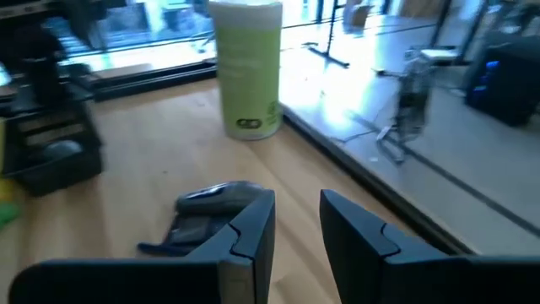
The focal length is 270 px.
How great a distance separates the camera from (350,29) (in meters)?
3.937

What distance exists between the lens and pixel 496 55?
84.37 inches

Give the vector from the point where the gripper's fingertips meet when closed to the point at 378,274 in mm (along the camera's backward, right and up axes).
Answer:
(50, 12, -8)

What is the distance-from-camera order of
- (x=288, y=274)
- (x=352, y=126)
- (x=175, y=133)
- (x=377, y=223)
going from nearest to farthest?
(x=377, y=223) < (x=288, y=274) < (x=175, y=133) < (x=352, y=126)

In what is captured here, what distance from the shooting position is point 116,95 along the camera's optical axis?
58.3 centimetres

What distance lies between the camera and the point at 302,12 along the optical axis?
12.402 feet

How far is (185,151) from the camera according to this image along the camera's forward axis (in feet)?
1.466

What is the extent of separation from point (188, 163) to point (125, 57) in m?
3.038

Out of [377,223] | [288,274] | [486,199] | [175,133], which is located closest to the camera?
[377,223]

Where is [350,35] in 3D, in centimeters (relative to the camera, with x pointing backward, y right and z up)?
(-389.1, 107.9, 166.1)

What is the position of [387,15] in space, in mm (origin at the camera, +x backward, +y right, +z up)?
(-4614, 1916, 2322)

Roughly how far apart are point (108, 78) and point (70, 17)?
1.131 ft

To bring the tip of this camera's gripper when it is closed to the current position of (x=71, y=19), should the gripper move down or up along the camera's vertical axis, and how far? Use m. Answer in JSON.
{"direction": "up", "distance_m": 0.167}

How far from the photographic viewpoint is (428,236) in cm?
32.4

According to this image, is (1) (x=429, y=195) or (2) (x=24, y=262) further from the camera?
(1) (x=429, y=195)

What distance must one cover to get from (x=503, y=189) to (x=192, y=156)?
190.2 centimetres

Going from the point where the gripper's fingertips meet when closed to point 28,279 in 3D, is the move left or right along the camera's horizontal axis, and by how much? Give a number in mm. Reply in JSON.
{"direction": "left", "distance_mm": 41}

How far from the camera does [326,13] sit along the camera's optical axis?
3865mm

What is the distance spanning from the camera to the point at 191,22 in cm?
316.0

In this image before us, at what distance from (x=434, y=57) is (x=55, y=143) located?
335.7 centimetres

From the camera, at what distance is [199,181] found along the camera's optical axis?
395 millimetres

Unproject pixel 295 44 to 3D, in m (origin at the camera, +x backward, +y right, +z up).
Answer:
(-3.492, 0.263, 1.379)

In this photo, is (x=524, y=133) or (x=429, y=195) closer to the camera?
(x=429, y=195)

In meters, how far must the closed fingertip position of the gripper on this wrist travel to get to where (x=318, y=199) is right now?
0.272

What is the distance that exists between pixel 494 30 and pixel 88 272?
3246 millimetres

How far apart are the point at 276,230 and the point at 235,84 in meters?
0.223

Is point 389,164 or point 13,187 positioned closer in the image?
point 13,187
